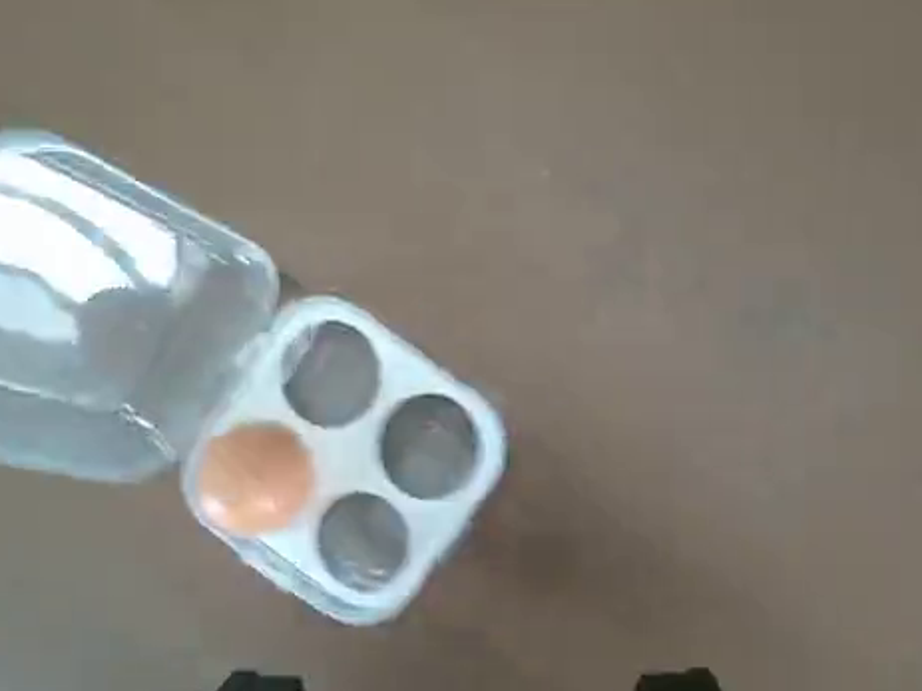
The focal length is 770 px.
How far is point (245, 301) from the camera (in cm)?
28.3
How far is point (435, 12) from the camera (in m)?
0.302
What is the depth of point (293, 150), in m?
0.312
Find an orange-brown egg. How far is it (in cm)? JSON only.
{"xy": [253, 480], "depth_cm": 27.5}
